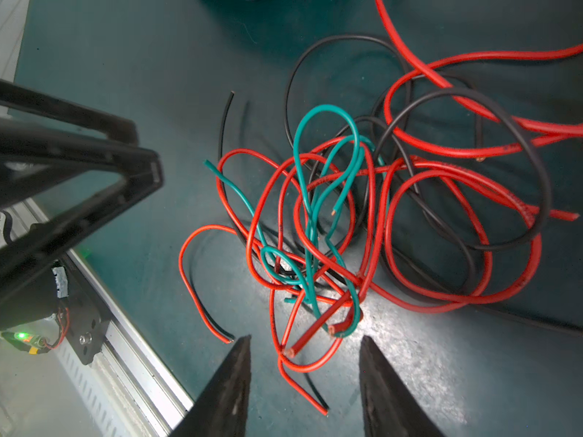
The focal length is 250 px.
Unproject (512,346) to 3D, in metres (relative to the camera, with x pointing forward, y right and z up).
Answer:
(0.122, 0.114, -0.062)

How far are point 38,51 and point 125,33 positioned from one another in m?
0.213

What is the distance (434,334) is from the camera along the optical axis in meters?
0.139

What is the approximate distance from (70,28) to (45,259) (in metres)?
0.392

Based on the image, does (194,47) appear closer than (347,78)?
No

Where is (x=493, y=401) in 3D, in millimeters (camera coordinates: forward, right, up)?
(127, 107, -91)

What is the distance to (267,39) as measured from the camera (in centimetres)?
18.7

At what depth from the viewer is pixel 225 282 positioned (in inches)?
8.29

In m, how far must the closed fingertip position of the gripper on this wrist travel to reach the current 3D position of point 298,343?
0.029

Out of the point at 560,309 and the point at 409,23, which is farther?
the point at 409,23

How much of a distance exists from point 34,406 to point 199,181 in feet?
1.372

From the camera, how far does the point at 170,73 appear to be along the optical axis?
0.782 feet

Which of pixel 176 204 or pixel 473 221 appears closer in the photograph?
pixel 473 221

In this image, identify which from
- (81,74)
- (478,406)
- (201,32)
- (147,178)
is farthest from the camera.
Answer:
(81,74)

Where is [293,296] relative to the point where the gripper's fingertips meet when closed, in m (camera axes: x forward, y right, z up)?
(0.085, -0.002, -0.006)

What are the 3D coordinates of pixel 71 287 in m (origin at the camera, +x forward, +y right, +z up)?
(0.307, -0.261, -0.077)

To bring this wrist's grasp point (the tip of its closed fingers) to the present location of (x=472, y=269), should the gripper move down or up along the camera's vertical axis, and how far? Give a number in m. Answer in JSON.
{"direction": "up", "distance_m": 0.022}

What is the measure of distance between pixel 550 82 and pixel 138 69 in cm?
33.6

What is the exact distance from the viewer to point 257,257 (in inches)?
7.52

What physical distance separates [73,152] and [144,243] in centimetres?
19.6

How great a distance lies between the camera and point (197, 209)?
224 millimetres

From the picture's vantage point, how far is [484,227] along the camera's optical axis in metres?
0.127

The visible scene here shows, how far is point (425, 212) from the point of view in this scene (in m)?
0.136

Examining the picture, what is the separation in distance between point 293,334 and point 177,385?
0.460 feet

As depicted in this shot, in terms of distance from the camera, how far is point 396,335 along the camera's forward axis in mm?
148

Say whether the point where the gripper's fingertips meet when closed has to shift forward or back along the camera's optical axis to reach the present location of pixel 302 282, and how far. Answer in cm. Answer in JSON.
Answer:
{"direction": "forward", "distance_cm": 5.2}

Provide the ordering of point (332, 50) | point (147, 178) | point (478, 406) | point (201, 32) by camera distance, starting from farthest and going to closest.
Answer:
point (201, 32) → point (332, 50) → point (478, 406) → point (147, 178)
